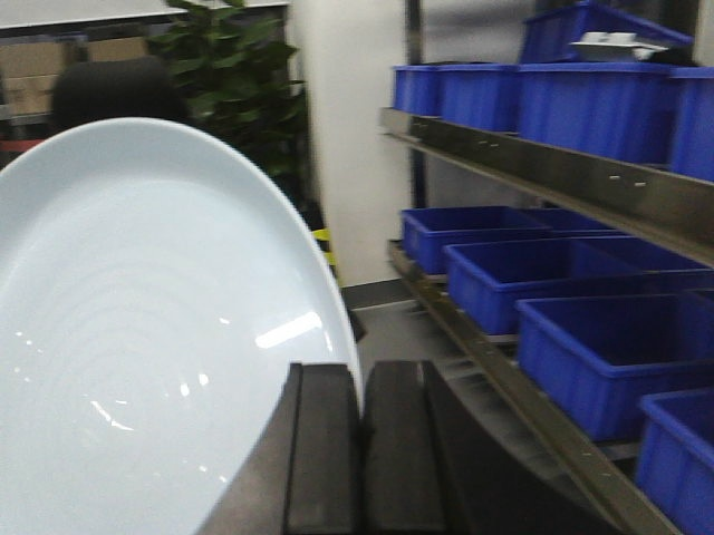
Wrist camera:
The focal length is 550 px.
> Of the white plate located at (146,336) and the plant located at (235,78), which one is farther from the camera? Answer in JSON.
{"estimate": "plant"}
> Determine whether the spot at (397,90) is positioned farther from the camera than the spot at (556,439). Answer in JSON.
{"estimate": true}
> The spot at (505,54) and the spot at (119,295): which of them is farther from the lens? Answer in JSON.
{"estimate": "spot at (505,54)"}
